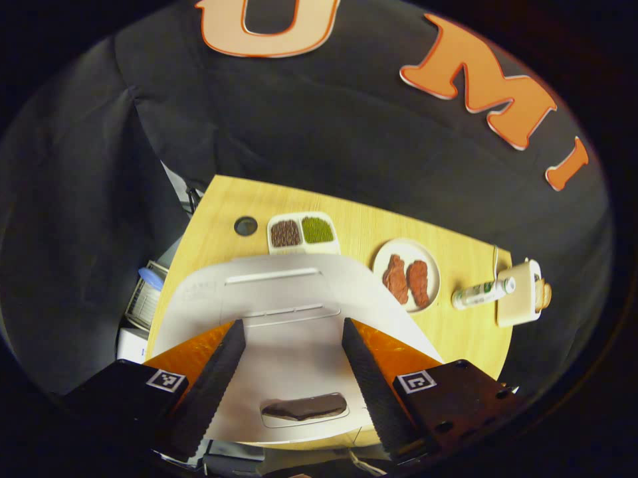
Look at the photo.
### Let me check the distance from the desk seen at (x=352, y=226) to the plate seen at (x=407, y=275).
19.3 cm.

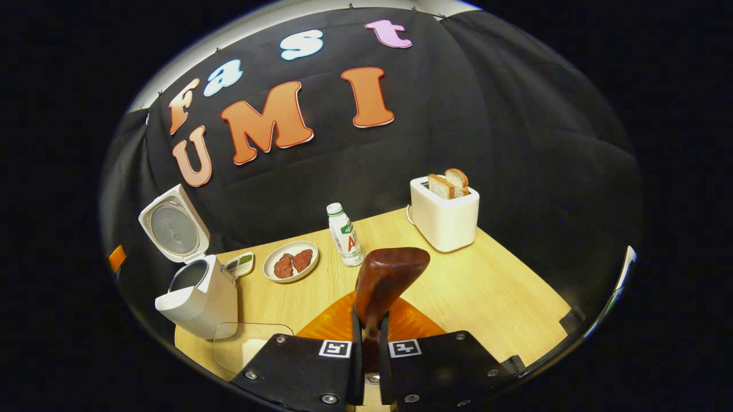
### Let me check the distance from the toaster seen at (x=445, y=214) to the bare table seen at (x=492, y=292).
22.7 cm.

